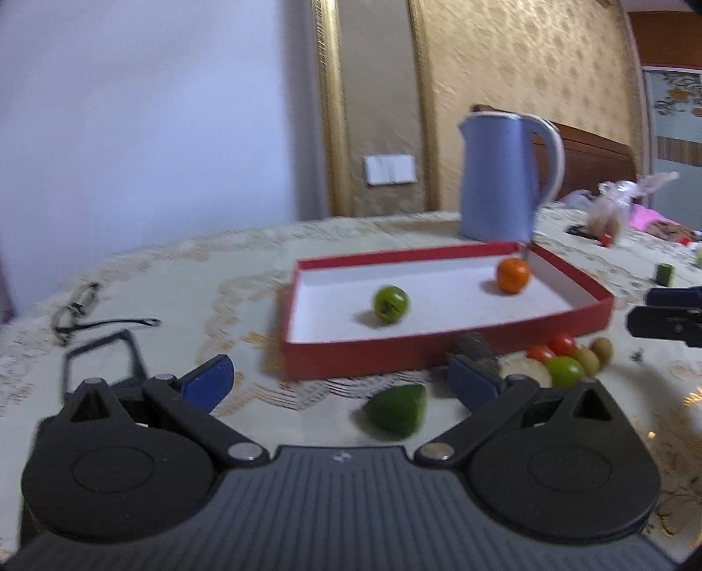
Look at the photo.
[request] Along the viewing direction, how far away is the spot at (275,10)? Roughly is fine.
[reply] 79 centimeters.
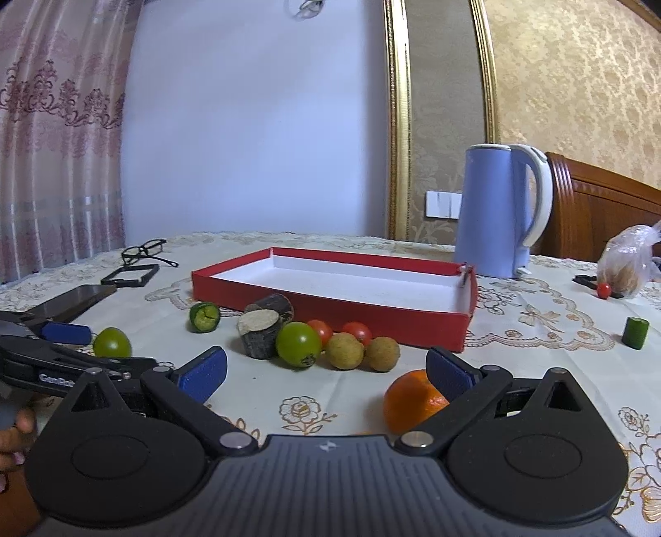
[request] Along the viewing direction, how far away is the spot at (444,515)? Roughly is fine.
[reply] 3 centimeters.
